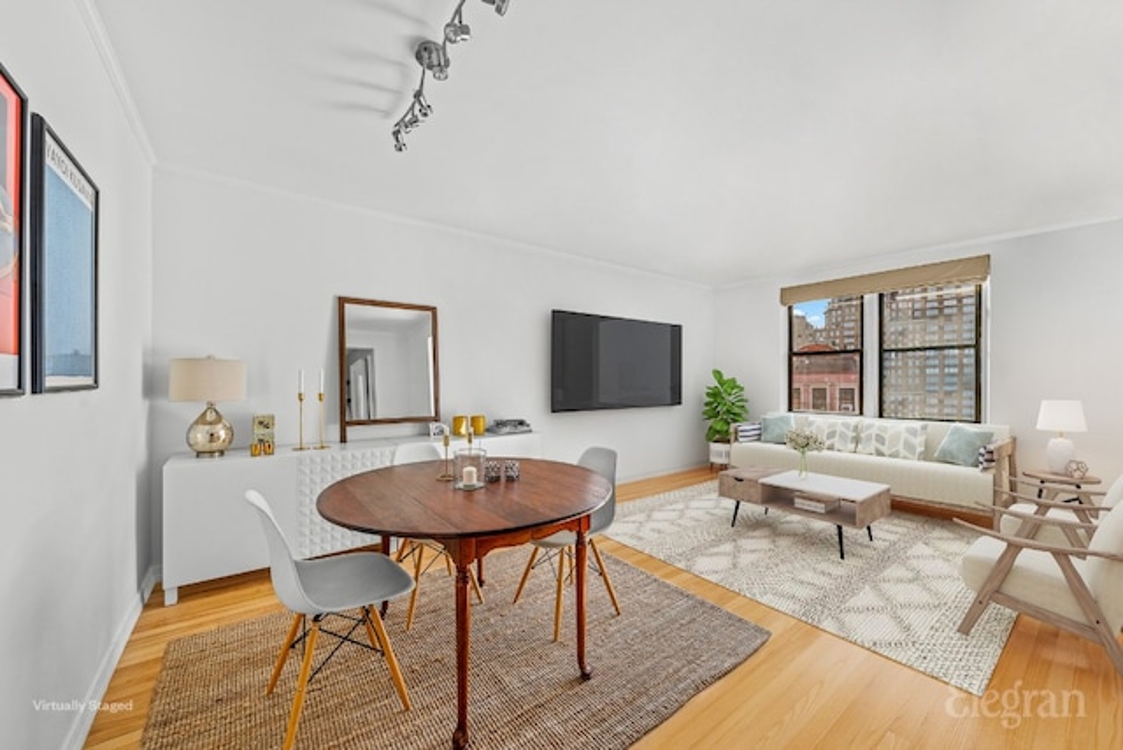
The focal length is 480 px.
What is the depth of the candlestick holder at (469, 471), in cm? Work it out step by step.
Edges: (469, 447), (469, 490)
Actual size: about 18.8 cm
Apparent size = 490 - 447 = 43 px
Distance = focal length * actual size / apparent size = 480 * 18.8 / 43 = 209.9 cm
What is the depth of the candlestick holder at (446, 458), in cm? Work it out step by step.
Edges: (449, 432), (445, 481)
Actual size: about 24.2 cm
Apparent size = sqrt((449 - 445)^2 + (481 - 432)^2) = 49 px
Distance = focal length * actual size / apparent size = 480 * 24.2 / 49 = 237.1 cm
